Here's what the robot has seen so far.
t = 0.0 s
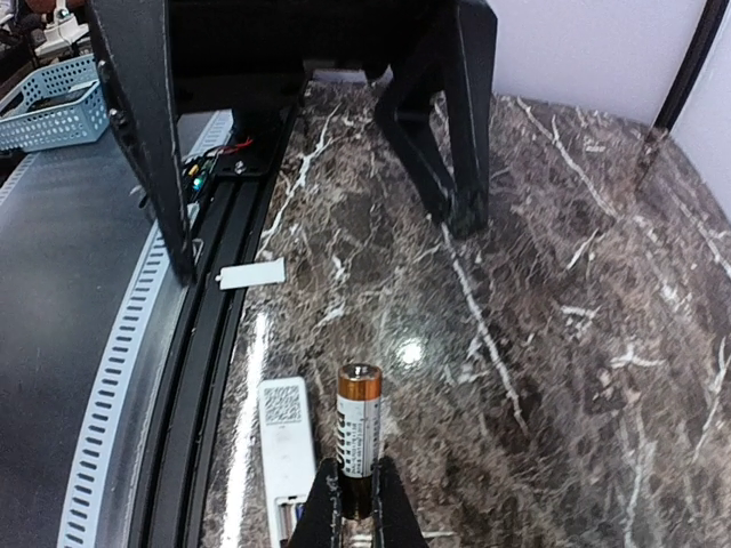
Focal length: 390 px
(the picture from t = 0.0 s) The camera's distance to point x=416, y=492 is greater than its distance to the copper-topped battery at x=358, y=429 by 6.5in.
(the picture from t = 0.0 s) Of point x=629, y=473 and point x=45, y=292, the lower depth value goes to point x=629, y=473.
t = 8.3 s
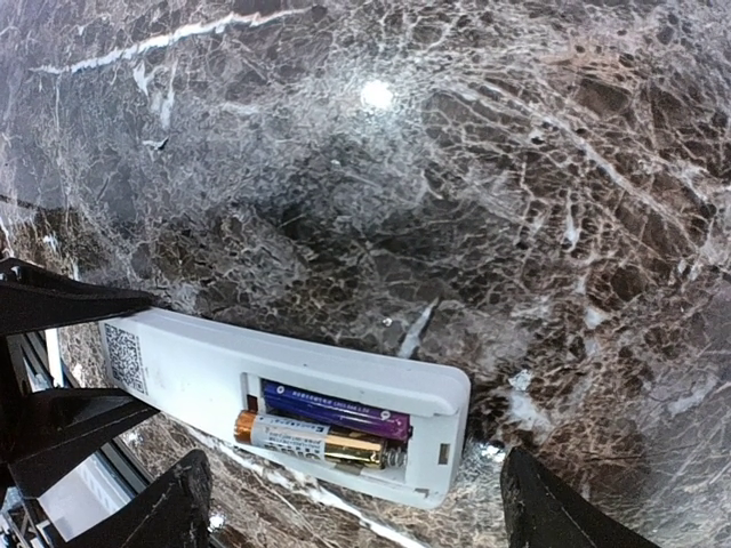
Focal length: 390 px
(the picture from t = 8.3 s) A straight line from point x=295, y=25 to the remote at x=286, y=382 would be 4.2in long.
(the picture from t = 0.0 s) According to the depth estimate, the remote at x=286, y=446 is 9.8in from the camera.
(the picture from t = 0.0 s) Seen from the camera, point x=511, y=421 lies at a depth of 11.0in.
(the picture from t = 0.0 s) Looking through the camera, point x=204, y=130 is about 19.8in away.
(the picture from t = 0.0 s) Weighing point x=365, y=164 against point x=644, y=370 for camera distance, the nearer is point x=644, y=370.
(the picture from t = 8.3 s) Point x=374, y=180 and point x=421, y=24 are 1.8in apart.
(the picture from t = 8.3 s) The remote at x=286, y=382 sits 4.0in from the camera.
